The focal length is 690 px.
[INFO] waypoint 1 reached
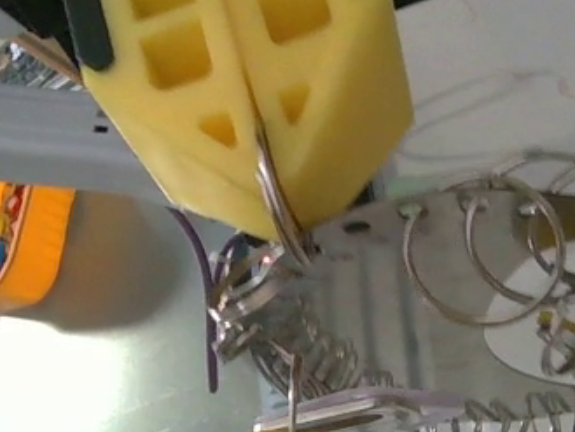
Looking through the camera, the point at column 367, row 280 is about one hundred fifteen millimetres away.
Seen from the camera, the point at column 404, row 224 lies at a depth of one hundred ten millimetres.
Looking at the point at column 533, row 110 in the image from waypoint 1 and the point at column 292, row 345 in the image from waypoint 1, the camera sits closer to the point at column 292, row 345 in the image from waypoint 1.
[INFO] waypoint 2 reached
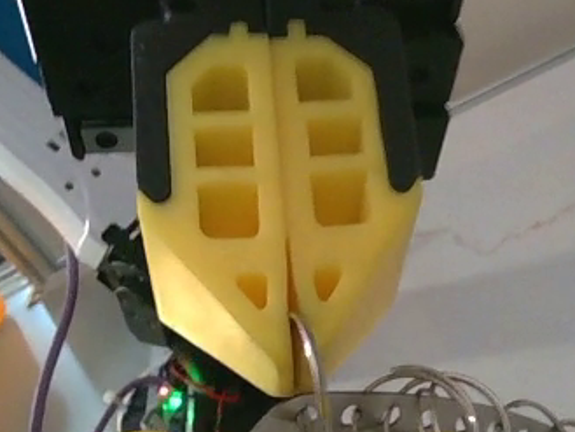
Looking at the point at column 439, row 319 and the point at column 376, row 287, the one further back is the point at column 439, row 319.
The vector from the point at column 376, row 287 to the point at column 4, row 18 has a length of five hundred sixty millimetres.
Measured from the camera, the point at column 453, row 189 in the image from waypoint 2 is five hundred sixty-three millimetres away.
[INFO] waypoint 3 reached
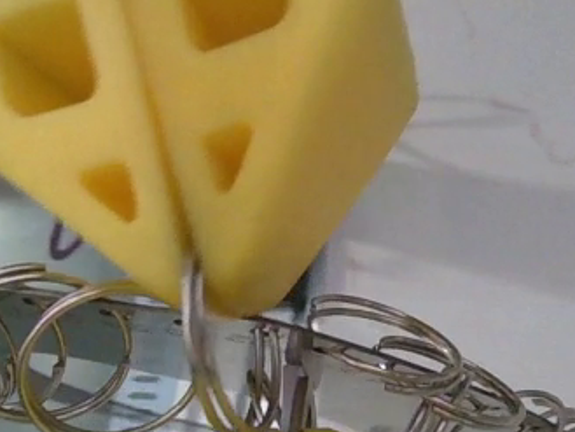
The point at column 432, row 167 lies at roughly four hundred seventy-eight millimetres from the camera.
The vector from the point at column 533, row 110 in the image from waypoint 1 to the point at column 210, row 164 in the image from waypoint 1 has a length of four hundred eleven millimetres.
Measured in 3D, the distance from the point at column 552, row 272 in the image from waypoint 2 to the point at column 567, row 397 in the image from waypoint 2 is ninety-nine millimetres.
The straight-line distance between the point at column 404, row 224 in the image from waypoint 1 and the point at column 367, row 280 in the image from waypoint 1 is twelve millimetres.
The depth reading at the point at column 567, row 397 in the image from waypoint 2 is three hundred sixty-six millimetres.
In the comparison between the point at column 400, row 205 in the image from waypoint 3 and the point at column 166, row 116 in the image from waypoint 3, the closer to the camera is the point at column 166, row 116 in the image from waypoint 3.
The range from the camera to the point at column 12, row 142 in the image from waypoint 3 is sixty-seven millimetres.
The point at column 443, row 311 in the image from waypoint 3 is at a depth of four hundred twenty-two millimetres.
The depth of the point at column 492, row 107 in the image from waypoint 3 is four hundred ninety-four millimetres.
